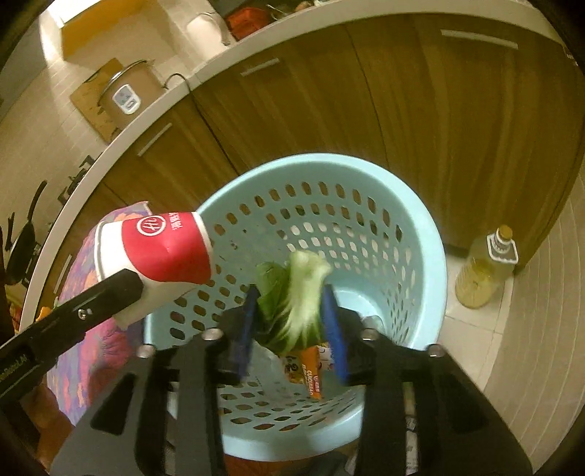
Depth to the spot at pixel (x=279, y=416), please. Report lengths in m. Answer: roughly 0.148 m
The spot at pixel (x=389, y=160) is how far from the camera? Report lengths in m. Answer: roughly 0.507 m
Which is nearer in depth, the spot at pixel (x=221, y=232) or the spot at pixel (x=172, y=96)? Answer: the spot at pixel (x=221, y=232)
Report the depth difference of the spot at pixel (x=312, y=376) with respect to the spot at pixel (x=189, y=254). Report lengths in m. Answer: roughly 0.076 m
Compute the depth of the spot at pixel (x=252, y=396) in camera coordinates. Report lengths in m. Answer: roughly 0.192 m
